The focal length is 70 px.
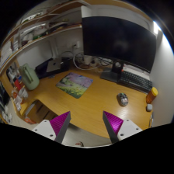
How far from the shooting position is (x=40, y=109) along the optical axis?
2.014 feet

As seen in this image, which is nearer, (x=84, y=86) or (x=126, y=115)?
(x=126, y=115)

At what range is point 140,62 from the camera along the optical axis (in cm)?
33.4

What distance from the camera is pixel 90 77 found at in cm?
59.0

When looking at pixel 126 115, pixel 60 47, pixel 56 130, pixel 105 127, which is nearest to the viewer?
pixel 56 130

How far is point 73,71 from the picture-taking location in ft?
2.221

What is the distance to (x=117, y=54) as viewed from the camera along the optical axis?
393mm

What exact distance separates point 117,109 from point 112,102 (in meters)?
0.066

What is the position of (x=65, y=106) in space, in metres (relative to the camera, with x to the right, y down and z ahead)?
(-0.140, 0.131, 0.416)

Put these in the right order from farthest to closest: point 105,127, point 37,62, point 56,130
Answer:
point 37,62 > point 105,127 > point 56,130

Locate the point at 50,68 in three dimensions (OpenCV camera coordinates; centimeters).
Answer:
(-40.5, -20.1, 66.4)

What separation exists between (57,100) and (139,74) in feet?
2.517

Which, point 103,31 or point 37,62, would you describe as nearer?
point 103,31

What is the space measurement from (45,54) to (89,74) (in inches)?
30.25

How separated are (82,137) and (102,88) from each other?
3.351ft

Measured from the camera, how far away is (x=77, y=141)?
2.960 ft

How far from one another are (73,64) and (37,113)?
745mm

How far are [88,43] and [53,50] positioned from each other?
2.368 feet

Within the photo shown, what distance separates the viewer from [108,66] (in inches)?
27.39

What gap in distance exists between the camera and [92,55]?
19.04 inches

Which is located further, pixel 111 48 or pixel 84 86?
pixel 84 86

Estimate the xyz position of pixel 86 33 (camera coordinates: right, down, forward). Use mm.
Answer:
(-4, -381, 378)

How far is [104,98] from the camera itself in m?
0.441
